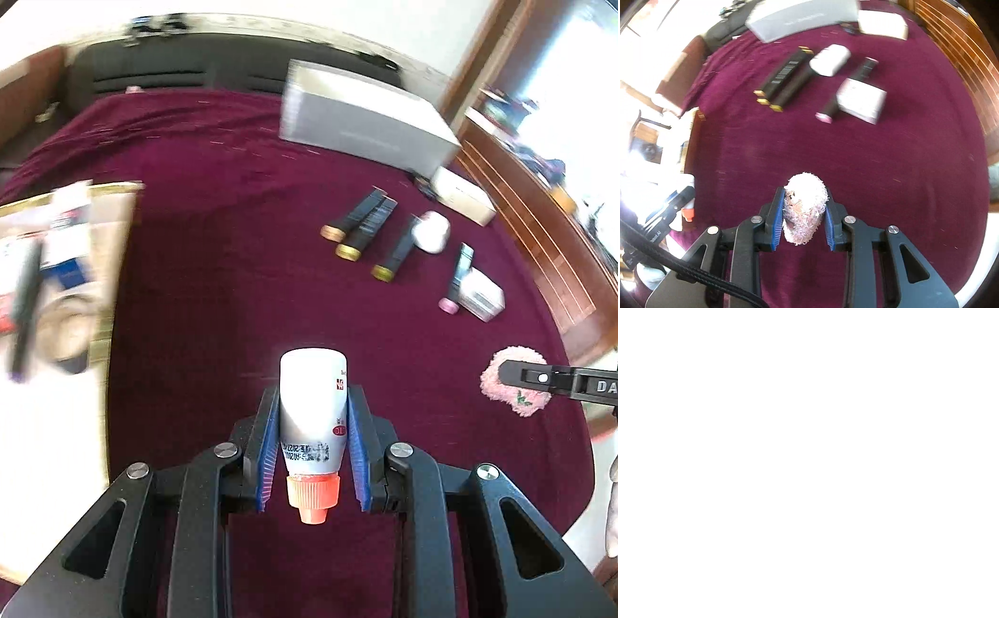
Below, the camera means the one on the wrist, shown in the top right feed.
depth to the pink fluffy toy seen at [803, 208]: 0.098 m
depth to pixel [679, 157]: 0.264 m
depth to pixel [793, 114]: 0.219 m
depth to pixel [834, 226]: 0.076 m
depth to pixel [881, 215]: 0.141 m
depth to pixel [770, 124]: 0.231 m
